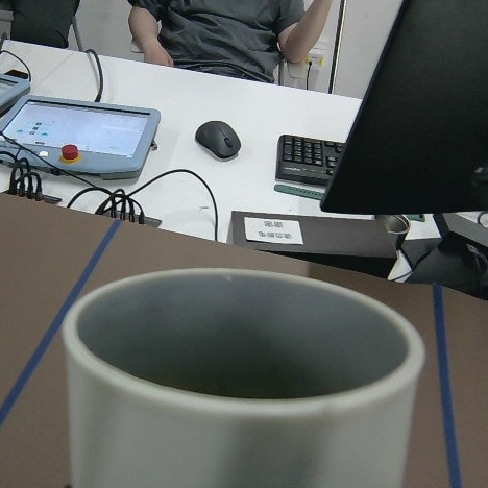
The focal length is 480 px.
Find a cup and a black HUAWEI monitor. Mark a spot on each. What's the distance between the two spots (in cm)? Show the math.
Cup: pixel (215, 377), depth ≈ 16.0 cm
Black HUAWEI monitor: pixel (428, 149), depth ≈ 54.8 cm
Gap in the image plane ≈ 30.7 cm
Depth gap = 54.8 - 16.0 = 38.8 cm
Distance = √(gap in the image plane² + depth gap²) = √(30.7² + 38.8²) = 49.5 cm
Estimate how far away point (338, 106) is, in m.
1.104
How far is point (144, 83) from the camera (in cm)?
114.1
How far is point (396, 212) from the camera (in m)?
0.622
